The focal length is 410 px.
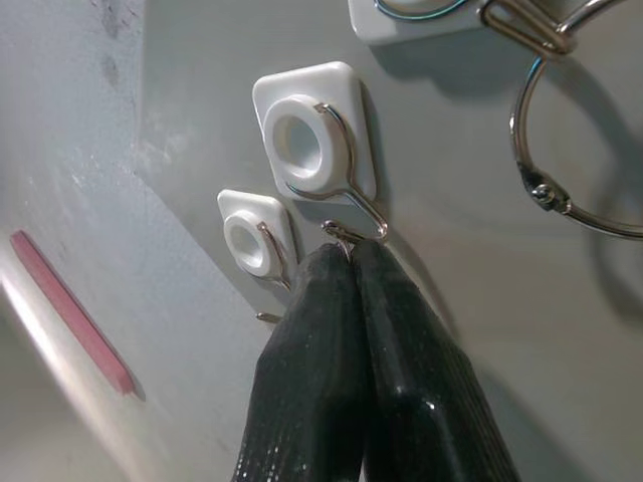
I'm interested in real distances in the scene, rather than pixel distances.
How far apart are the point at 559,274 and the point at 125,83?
8.02 inches

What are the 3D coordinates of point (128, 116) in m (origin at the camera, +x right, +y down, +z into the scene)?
(-0.101, -0.063, 0.212)

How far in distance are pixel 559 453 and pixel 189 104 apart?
0.17m

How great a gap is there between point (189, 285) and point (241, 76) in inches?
6.36

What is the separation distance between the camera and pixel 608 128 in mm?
73

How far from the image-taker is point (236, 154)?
152 millimetres

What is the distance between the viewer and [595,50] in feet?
0.23

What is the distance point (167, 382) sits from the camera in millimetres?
403

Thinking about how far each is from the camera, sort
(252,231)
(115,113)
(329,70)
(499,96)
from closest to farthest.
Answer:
(499,96) → (329,70) → (252,231) → (115,113)

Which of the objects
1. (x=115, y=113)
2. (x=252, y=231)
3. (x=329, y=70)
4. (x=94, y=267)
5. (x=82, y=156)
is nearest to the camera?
(x=329, y=70)

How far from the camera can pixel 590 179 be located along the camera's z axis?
78 mm

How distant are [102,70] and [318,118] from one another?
0.17 meters

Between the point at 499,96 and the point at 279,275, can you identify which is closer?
the point at 499,96

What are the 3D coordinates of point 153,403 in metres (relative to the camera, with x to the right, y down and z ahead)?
(-0.201, 0.198, 0.484)

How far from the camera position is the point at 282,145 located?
0.12 meters

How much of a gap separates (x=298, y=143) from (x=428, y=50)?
4.6cm

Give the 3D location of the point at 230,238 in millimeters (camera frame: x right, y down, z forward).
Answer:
(-39, 1, 172)

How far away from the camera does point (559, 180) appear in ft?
0.27

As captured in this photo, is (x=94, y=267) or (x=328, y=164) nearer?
(x=328, y=164)

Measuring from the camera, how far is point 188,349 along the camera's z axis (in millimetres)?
316

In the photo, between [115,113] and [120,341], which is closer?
[115,113]

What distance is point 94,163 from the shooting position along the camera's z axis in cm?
27.9

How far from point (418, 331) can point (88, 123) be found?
268 millimetres
